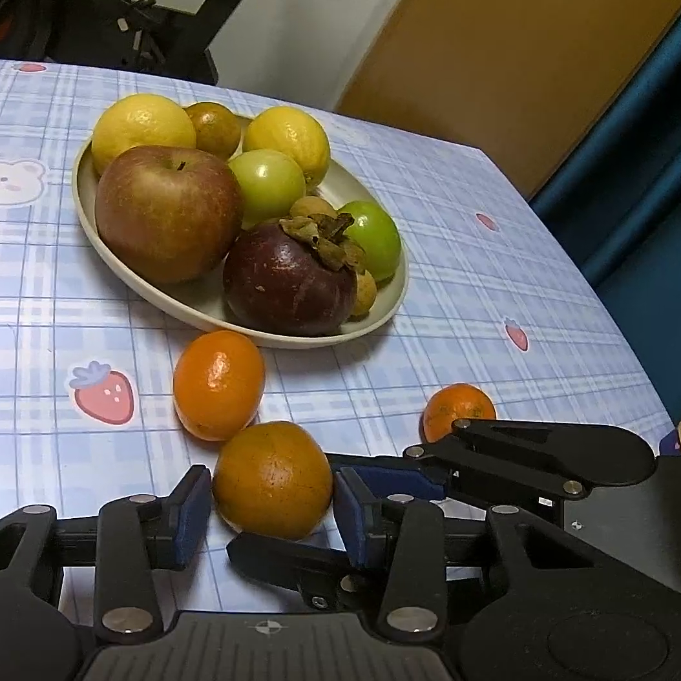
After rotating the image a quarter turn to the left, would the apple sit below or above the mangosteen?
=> below
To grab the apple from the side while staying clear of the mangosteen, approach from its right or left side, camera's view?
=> left
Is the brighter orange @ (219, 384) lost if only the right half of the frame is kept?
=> yes
